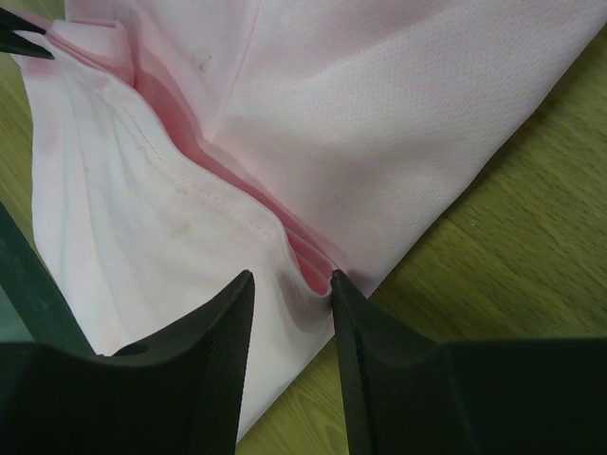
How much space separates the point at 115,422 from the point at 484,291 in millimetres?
116

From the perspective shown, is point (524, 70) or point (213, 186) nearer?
point (524, 70)

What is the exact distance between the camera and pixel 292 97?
140 mm

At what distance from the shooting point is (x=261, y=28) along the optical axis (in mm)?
135

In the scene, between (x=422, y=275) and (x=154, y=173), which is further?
(x=154, y=173)

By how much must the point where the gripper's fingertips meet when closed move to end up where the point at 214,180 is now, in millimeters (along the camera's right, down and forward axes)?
(-35, -42, 19)

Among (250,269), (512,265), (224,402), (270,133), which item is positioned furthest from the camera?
(250,269)

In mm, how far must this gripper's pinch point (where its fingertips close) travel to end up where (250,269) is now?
35

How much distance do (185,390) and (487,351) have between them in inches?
2.11

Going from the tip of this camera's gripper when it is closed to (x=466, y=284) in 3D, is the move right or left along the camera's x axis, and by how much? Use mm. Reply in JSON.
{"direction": "right", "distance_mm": 62}

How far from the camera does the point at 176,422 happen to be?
6.3 centimetres

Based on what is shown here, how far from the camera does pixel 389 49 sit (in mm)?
116

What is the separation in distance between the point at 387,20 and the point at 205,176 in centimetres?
9.9

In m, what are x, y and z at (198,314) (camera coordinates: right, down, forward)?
(-0.029, 0.023, 0.099)

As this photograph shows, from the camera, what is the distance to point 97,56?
0.17m

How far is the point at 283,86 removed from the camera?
141 mm

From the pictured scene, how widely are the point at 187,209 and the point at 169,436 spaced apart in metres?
0.13

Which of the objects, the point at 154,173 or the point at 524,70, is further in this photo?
the point at 154,173

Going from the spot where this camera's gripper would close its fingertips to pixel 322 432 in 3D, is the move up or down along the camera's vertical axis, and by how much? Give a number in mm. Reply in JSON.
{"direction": "down", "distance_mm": 86}

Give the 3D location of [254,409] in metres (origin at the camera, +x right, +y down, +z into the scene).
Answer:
(-0.028, 0.099, 0.204)

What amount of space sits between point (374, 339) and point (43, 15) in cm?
29.4

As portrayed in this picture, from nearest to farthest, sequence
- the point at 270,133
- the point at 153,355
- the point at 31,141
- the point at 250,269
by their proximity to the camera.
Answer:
the point at 153,355 < the point at 270,133 < the point at 250,269 < the point at 31,141

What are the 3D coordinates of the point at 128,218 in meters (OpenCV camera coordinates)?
(-0.101, -0.006, 0.210)

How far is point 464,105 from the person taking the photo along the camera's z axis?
0.11m

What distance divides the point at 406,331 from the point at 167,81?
0.16 m

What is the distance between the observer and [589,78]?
0.318 feet

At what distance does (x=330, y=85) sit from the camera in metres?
0.13
